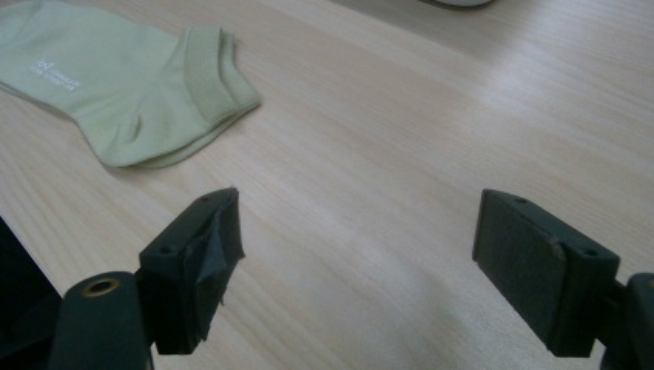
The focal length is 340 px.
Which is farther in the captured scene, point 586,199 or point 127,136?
point 127,136

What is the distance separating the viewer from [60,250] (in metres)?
0.149

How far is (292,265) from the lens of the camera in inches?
5.37

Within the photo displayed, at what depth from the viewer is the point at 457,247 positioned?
0.138 m

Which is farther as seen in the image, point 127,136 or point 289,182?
point 127,136

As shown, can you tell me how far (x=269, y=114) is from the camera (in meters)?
0.179

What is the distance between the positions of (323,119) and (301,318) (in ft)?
0.319

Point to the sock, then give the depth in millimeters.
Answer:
(139,93), 198 millimeters

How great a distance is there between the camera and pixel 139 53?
21.6cm

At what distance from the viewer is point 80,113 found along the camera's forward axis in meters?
0.190

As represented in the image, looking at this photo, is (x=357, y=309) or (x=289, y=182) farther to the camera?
(x=289, y=182)

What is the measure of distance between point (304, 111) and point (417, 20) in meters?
0.104

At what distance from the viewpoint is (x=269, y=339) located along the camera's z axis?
123 mm

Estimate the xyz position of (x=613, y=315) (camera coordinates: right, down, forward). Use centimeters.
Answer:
(5.3, 2.4, 6.2)

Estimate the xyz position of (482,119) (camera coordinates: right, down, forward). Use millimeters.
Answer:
(79, -33, 171)

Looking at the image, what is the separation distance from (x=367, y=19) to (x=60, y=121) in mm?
195

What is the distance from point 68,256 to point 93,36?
0.162 metres

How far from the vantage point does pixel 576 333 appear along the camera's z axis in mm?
66
